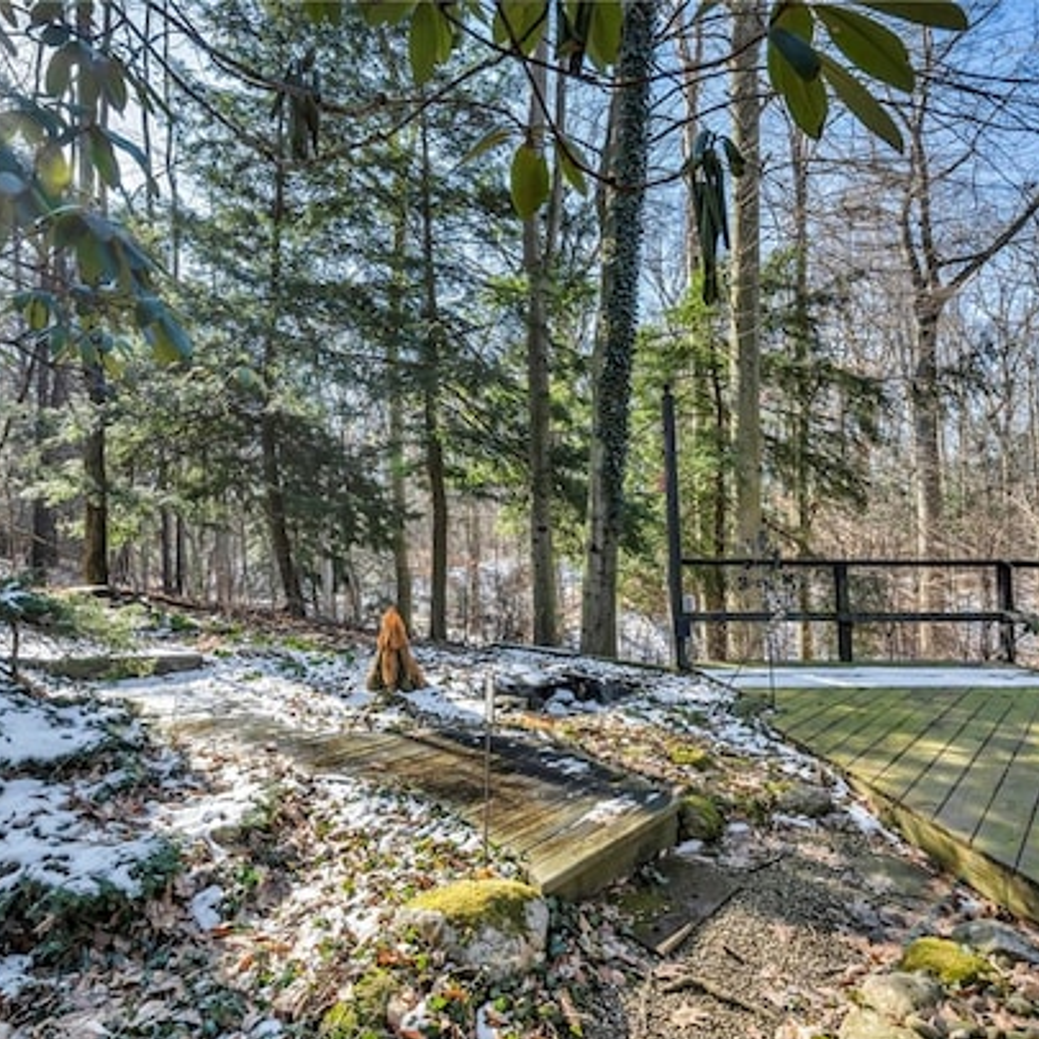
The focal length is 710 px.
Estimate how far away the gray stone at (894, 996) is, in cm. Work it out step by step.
Endpoints: (856, 989), (940, 1002)
Actual size ≈ 21.2 cm
Apparent size = √((940 - 856)² + (1002 - 989)²) = 85 px
Distance from the camera = focal length × actual size / apparent size = 710 × 21.2 / 85 = 177.1 cm
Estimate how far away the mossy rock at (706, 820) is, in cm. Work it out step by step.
Endpoints: (702, 793), (702, 841)
Actual size ≈ 18.5 cm
Apparent size = 841 - 793 = 48 px
Distance from the camera = focal length × actual size / apparent size = 710 × 18.5 / 48 = 273.6 cm
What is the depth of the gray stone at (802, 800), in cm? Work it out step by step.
Endpoints: (776, 796), (836, 806)
Actual size ≈ 25.2 cm
Apparent size = √((836 - 776)² + (806 - 796)²) = 61 px
Distance from the camera = focal length × actual size / apparent size = 710 × 25.2 / 61 = 293.3 cm
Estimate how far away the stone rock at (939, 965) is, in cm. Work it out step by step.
Endpoints: (905, 947), (987, 976)
Actual size ≈ 23.6 cm
Apparent size = √((987 - 905)² + (976 - 947)²) = 87 px
Distance from the camera = focal length × actual size / apparent size = 710 × 23.6 / 87 = 192.6 cm
